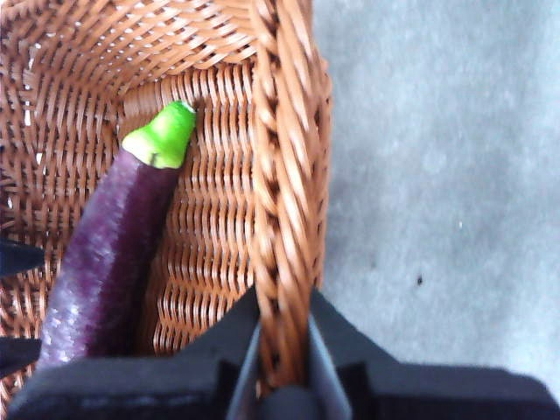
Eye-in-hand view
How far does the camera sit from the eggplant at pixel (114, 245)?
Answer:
The eggplant at pixel (114, 245) sits about 18.4 centimeters away.
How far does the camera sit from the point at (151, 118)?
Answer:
The point at (151, 118) sits about 21.6 centimeters away.
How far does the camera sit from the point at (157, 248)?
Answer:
The point at (157, 248) sits about 20.7 centimeters away.
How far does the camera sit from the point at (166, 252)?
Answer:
The point at (166, 252) sits about 20.6 centimeters away.
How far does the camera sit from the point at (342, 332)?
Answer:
The point at (342, 332) sits about 9.2 centimeters away.
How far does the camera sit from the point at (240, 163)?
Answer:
The point at (240, 163) sits about 18.0 centimeters away.
